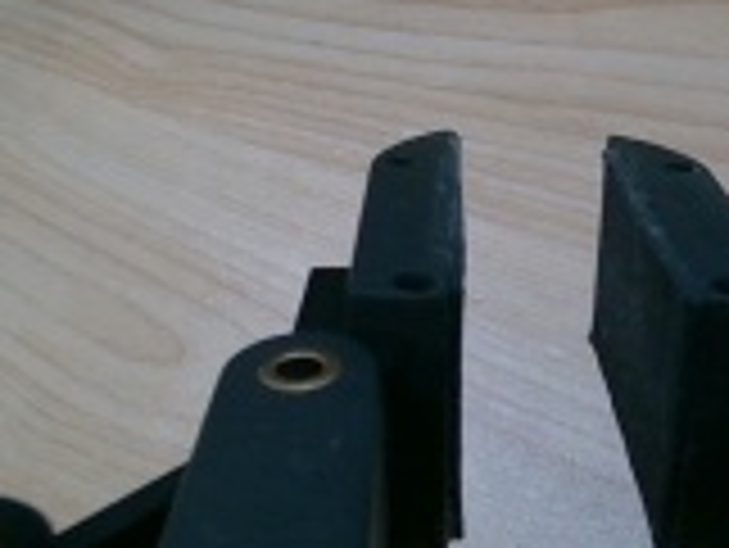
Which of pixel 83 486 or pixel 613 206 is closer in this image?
pixel 613 206

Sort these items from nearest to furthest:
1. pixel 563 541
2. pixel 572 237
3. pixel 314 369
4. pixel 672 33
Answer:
pixel 314 369 → pixel 563 541 → pixel 572 237 → pixel 672 33

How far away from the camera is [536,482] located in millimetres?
148

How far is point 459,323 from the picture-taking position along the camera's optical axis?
7.9 cm

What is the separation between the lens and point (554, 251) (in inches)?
6.91

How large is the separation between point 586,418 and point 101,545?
10.0 cm

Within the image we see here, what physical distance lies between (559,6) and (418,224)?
15.1 cm

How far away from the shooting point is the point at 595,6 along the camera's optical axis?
0.718 ft

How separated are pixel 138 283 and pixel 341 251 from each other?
3.8 centimetres

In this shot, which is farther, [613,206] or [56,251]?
[56,251]

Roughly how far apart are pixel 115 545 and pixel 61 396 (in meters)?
0.107

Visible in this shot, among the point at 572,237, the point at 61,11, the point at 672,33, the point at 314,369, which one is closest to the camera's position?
the point at 314,369

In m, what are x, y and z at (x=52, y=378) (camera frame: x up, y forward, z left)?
(-0.017, 0.174, 0.052)

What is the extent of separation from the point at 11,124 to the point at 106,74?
2.3cm

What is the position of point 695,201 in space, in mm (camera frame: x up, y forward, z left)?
(7, 88, -31)

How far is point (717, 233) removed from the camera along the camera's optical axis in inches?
3.24

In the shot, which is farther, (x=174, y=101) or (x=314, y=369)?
(x=174, y=101)

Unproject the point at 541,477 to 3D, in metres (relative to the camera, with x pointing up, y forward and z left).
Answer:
(-0.030, 0.149, -0.027)

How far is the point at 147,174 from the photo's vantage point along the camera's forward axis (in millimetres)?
203

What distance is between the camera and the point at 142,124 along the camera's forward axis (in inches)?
8.40

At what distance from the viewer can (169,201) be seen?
197 mm

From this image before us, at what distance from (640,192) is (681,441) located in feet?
0.081

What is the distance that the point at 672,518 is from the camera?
0.080 metres
